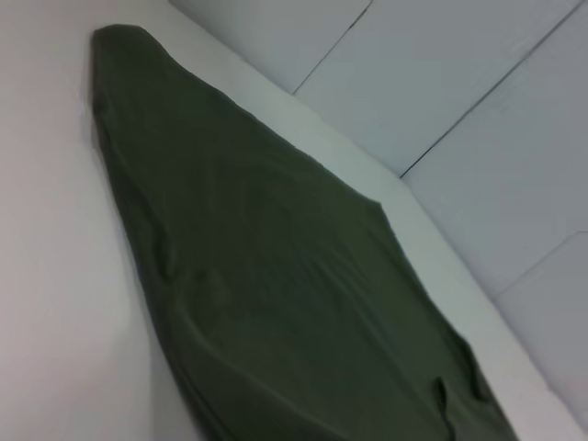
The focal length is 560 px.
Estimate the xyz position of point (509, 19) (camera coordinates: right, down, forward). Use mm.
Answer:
(446, -413, 1140)

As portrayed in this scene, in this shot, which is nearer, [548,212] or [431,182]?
[548,212]

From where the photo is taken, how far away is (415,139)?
1277mm

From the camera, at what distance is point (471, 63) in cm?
118.4

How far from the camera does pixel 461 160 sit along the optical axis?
1249 millimetres

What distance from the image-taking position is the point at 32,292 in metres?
0.266

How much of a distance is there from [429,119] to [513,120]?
171mm

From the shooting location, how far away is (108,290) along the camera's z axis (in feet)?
1.001

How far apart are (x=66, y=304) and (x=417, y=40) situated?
990 millimetres

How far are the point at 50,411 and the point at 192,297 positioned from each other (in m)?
0.132

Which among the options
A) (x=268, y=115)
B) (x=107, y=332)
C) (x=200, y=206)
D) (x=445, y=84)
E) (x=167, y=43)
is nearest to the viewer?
(x=107, y=332)

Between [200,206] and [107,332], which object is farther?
[200,206]

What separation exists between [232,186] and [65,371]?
31.0 centimetres

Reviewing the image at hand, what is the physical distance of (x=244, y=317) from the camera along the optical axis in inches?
14.99

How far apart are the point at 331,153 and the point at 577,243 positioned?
1.541 feet

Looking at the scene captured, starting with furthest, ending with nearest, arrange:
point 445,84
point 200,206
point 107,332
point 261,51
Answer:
point 445,84
point 261,51
point 200,206
point 107,332

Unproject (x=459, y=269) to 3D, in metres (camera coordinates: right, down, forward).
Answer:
(0.331, 0.088, 1.086)

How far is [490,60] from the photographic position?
1.193m

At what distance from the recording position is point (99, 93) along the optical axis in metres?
0.467

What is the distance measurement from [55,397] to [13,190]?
0.425 feet

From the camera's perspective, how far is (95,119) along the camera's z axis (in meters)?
0.434

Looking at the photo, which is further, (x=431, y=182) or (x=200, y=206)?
(x=431, y=182)

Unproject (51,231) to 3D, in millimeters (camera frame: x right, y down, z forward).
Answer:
(-129, 4, 307)
